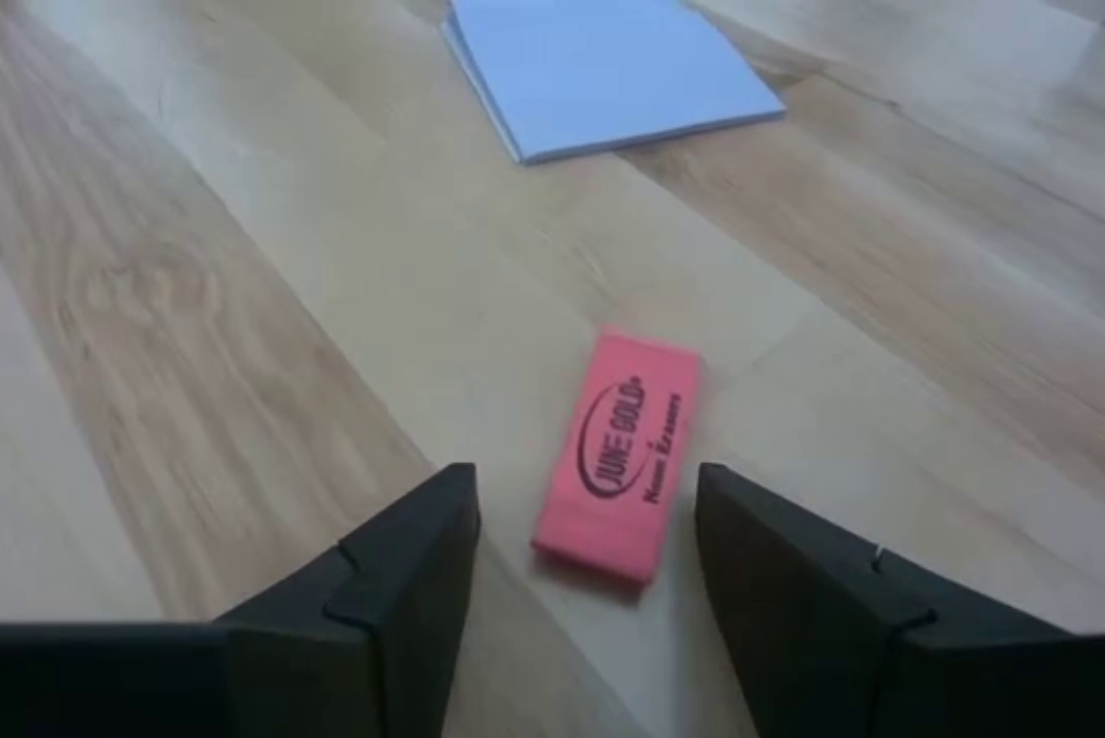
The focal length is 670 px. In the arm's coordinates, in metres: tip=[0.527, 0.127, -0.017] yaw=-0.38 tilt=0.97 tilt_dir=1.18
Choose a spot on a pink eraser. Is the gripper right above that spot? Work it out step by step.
Pink eraser: at (623, 455)
Where the gripper would land: (586, 486)
Error right in the picture ≈ 0.006 m
Error up in the picture ≈ 0.002 m
Picture right, in the arm's axes = (cos(yaw), sin(yaw)) = (cos(-0.38), sin(-0.38)) = (0.929, -0.371)
Picture up, in the arm's axes = (-sin(yaw), cos(yaw)) = (0.371, 0.929)
Move = error right * picture right + error up * picture up = 0.006 * (0.929, -0.371) + 0.002 * (0.371, 0.929) = (0.006, 0.000) m
Goal = tip + move = (0.527, 0.127) + (0.006, 0.000) = (0.533, 0.127) m
Length of the move = sqrt(0.006^2 + 0.000^2) = 0.006 m
Lined up (within 0.02 m)? 0.006 < 0.02, so yes
